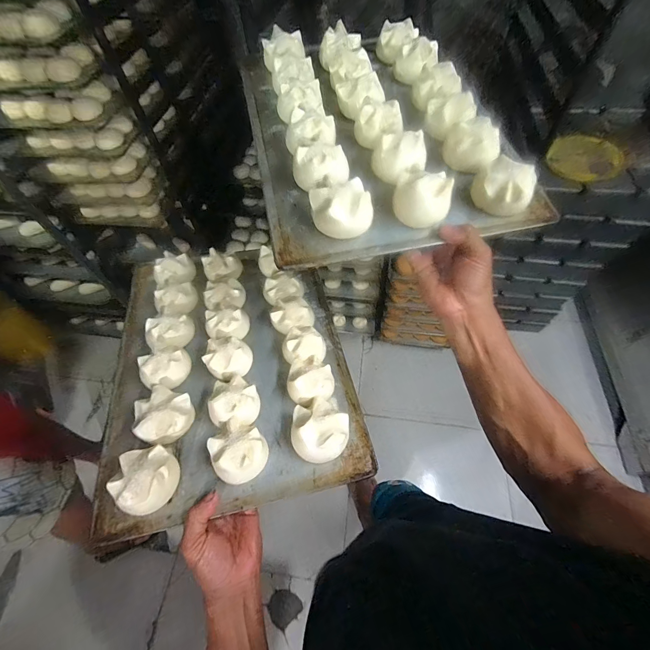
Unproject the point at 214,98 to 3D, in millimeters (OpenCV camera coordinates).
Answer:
(-400, -822, 1174)

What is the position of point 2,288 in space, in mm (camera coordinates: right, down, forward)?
(-1387, -156, 1395)

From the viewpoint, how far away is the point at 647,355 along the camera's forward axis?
1.160 metres

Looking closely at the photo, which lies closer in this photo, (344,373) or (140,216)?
(344,373)

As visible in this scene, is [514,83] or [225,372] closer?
[225,372]

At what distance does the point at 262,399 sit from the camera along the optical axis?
45.0cm

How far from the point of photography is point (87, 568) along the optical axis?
1.108 m

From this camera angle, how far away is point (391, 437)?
4.678ft

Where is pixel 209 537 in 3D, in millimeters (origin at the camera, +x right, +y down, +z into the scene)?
(-126, 233, 354)

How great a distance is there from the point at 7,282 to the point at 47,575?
1169mm

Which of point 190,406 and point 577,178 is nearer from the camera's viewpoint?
point 190,406

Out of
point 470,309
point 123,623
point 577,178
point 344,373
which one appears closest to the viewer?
point 470,309

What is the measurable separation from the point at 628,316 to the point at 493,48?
3.557 ft

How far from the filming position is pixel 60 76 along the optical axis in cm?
74.6

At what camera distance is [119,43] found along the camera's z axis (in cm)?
87.8

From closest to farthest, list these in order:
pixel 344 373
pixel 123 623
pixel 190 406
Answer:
pixel 190 406 → pixel 344 373 → pixel 123 623

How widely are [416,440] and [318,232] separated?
1.241 m

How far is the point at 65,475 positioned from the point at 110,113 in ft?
3.119

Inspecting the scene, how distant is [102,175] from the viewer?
0.917 metres

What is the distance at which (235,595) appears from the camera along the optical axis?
0.345 m

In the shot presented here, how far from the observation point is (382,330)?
1.452 meters

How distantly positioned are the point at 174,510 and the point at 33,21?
979mm

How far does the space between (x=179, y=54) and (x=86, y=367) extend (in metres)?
1.396
